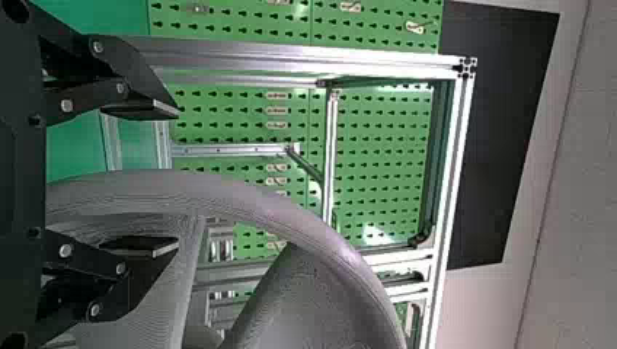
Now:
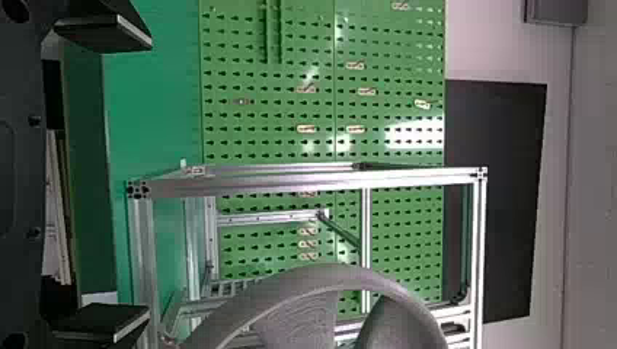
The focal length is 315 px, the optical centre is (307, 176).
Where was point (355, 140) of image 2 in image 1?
hidden
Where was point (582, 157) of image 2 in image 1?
[583, 102]
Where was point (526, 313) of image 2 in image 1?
[498, 259]
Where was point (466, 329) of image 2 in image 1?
[425, 277]
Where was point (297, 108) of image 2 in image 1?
[266, 22]
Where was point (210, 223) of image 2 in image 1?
[163, 153]
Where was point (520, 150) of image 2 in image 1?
[517, 91]
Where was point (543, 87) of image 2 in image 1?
[555, 17]
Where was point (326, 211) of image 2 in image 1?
[297, 146]
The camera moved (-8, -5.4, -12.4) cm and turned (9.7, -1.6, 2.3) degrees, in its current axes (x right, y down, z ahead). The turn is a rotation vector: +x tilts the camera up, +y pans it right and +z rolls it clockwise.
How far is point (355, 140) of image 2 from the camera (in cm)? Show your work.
Same point in image 1: hidden, so can't triangulate
Depth by eye ~ 127.1 cm
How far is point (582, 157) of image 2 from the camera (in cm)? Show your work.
Same point in image 1: (583, 102)
Lens distortion: small
Corrected for the turn = (583, 102) rotated by (-9.7, 1.6, -2.3) degrees = (589, 144)
Shift in y = 144 - 157 = -13 px
Pixels from centre = 144 - 176 = -32 px
Depth = (focal length * move down - pixels from centre * move ahead) / shift = (315 * (-5.4) - (-32) * (-12.4)) / (-13) = (-1701 - 396.8) / (-13) = -2097.8 / (-13) = 161.4 cm
